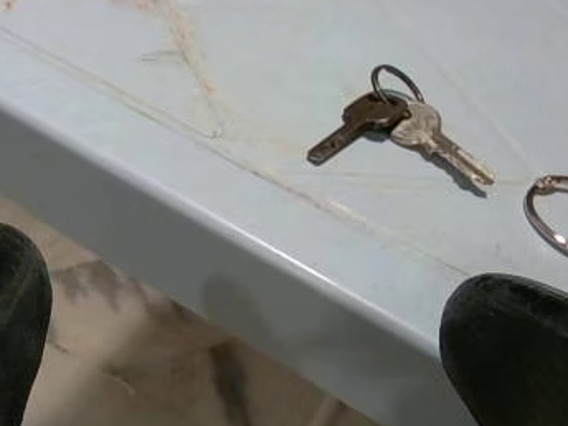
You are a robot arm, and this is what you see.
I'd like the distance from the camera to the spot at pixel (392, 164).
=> 23.0 cm
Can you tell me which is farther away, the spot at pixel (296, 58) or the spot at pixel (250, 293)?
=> the spot at pixel (296, 58)
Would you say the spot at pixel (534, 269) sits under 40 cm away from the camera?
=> yes
